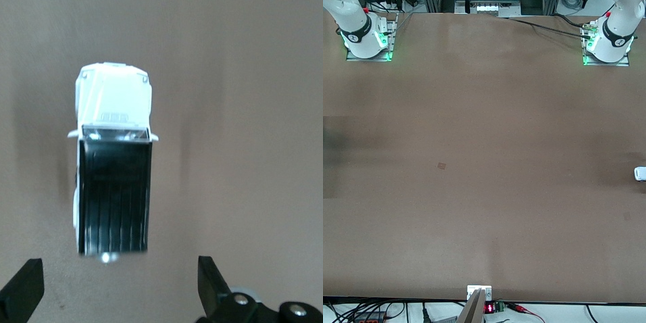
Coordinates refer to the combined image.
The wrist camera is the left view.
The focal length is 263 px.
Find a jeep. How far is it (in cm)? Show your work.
Location: (115, 174)
Endpoints: (76, 163), (151, 159)
Size in pixels = √((151 − 76)² + (163 − 159)²) = 75 px
Actual size ≈ 4.0 cm
Depth = focal length × actual size ÷ size in pixels = 263 × 4.0 ÷ 75 = 14.0 cm
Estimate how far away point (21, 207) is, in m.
0.197
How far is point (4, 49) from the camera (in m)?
0.181
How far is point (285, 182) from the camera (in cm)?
23.6
